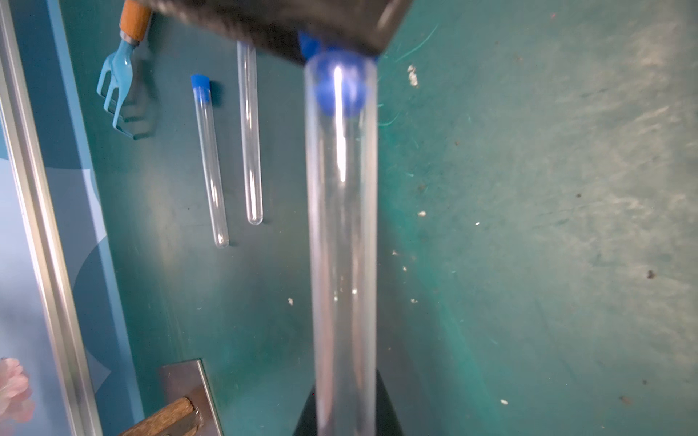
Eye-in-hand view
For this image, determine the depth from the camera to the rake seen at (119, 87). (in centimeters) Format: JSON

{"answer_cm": 29.5}

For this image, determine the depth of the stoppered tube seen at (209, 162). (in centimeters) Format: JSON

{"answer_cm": 25.4}

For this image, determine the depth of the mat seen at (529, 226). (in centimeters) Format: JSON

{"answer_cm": 12.8}

